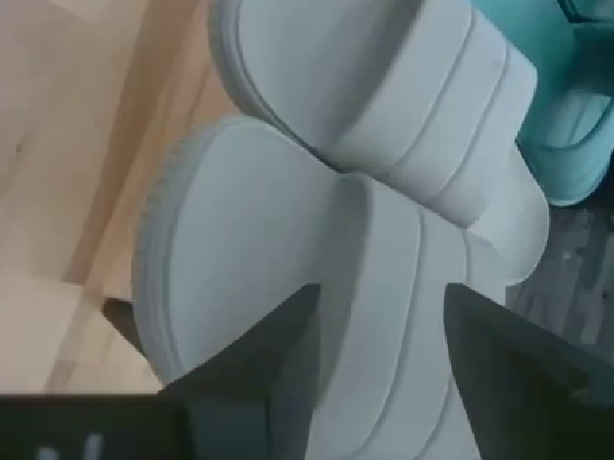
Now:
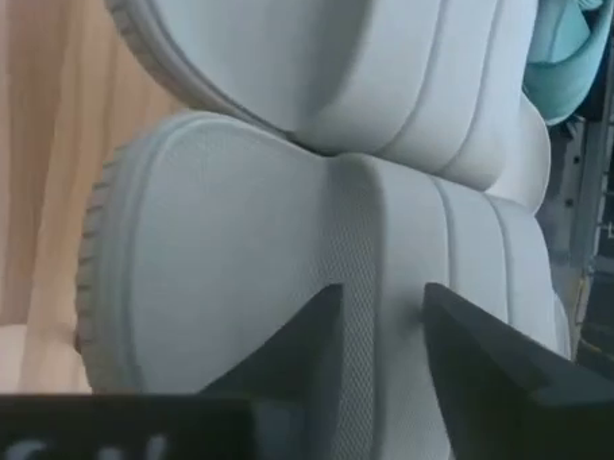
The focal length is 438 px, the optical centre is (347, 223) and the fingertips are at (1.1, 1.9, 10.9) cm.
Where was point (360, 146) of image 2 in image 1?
[366, 168]
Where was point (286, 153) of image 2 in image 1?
[307, 163]
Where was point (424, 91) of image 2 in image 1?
[421, 136]
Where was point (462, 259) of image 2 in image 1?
[425, 279]
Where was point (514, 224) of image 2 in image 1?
[480, 262]
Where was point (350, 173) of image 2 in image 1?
[351, 188]
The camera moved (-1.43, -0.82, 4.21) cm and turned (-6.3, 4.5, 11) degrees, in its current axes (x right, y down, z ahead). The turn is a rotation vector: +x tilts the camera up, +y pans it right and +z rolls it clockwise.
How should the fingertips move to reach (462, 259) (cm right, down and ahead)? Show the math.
In image 1: (425, 279)
Lens distortion: small
Corrected for the turn = (425, 279) rotated by (6.3, -4.5, -11) degrees = (394, 218)
Shift in x = 394 - 462 = -68 px
Pixels from centre = 394 - 347 = 47 px
Depth = (focal length * move right - pixels from centre * move ahead) / shift = (438 * (-1.43) - 47 * 4.21) / (-68) = (-626.34 - 197.87) / (-68) = -824.21 / (-68) = 12.1 cm
Right of the camera = (x - centre x) * depth / focal length = (462 - 347) * 12.1 / 438 = 3.2 cm
Down from the camera = (y - centre y) * depth / focal length = (259 - 223) * 12.1 / 438 = 1.0 cm
From the fingertips = (right, down, depth) - fingertips = (3.2, 1.0, 12.1) - (1.1, 1.9, 10.9) = (2.1, -0.9, 1.2) cm
Between the fingers? maybe
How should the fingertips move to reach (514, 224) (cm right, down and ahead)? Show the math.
In image 1: (480, 262)
Lens distortion: small
Corrected for the turn = (480, 262) rotated by (6.3, -4.5, -11) degrees = (444, 191)
Shift in x = 444 - 514 = -70 px
Pixels from centre = 444 - 347 = 97 px
Depth = (focal length * move right - pixels from centre * move ahead) / shift = (438 * (-1.43) - 97 * 4.21) / (-70) = (-626.34 - 408.37) / (-70) = -1034.71 / (-70) = 14.8 cm
Right of the camera = (x - centre x) * depth / focal length = (514 - 347) * 14.8 / 438 = 5.6 cm
Down from the camera = (y - centre y) * depth / focal length = (224 - 223) * 14.8 / 438 = 0.0 cm
From the fingertips = (right, down, depth) - fingertips = (5.6, 0.0, 14.8) - (1.1, 1.9, 10.9) = (4.5, -1.9, 3.9) cm
Between the fingers? no
